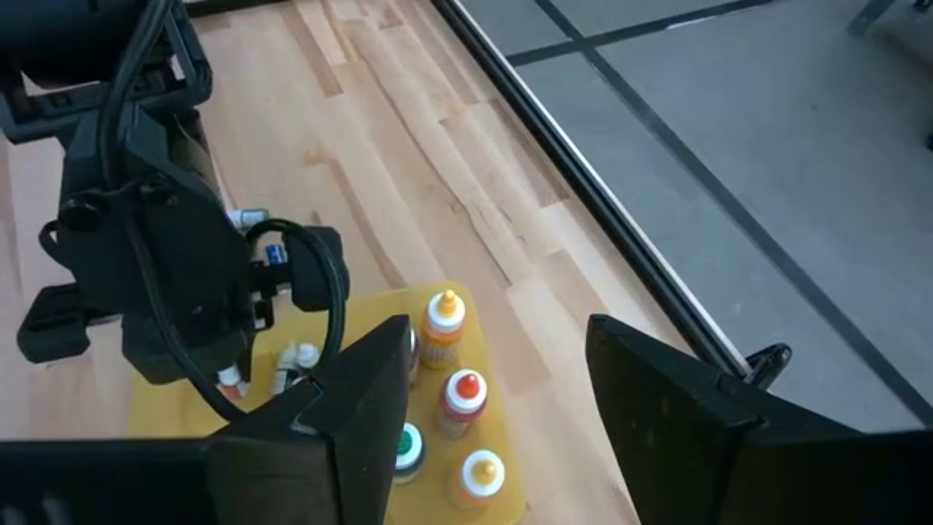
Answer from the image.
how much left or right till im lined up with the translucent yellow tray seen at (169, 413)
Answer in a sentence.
Relative to the jaws, the side-to-side position of the translucent yellow tray is 249 millimetres left.
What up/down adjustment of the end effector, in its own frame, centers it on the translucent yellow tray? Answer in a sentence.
In the gripper frame, the vertical correction needed to align with the translucent yellow tray is 196 millimetres down.
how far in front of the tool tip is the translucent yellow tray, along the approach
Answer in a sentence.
Moving straight along its axis, the tool tip reaches the level of the translucent yellow tray after 218 millimetres.
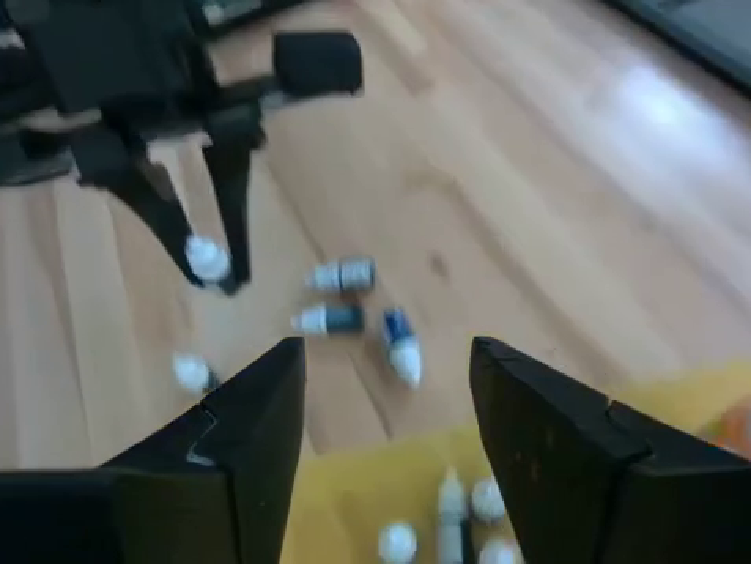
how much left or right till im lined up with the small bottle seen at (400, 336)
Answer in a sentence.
Relative to the jaws, the side-to-side position of the small bottle seen at (400, 336) is 20 millimetres right.
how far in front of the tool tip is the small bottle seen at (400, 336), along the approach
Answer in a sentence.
Moving straight along its axis, the tool tip reaches the level of the small bottle seen at (400, 336) after 187 millimetres.
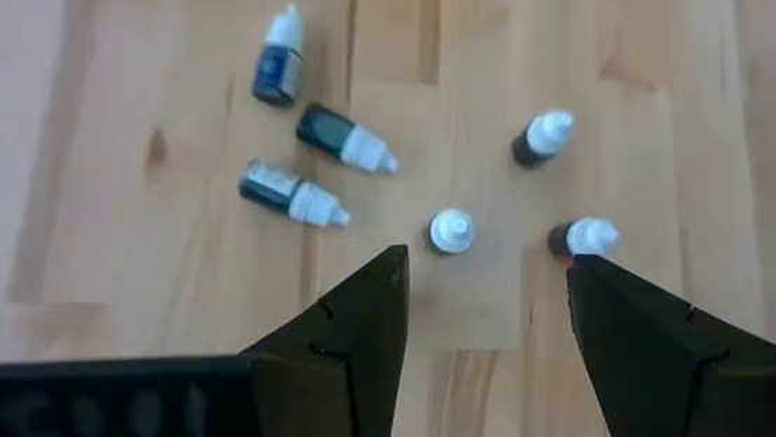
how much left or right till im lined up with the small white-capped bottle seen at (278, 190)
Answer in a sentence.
Relative to the jaws, the side-to-side position of the small white-capped bottle seen at (278, 190) is 84 millimetres left.
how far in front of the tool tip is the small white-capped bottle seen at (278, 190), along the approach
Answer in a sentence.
Moving straight along its axis, the tool tip reaches the level of the small white-capped bottle seen at (278, 190) after 84 millimetres.
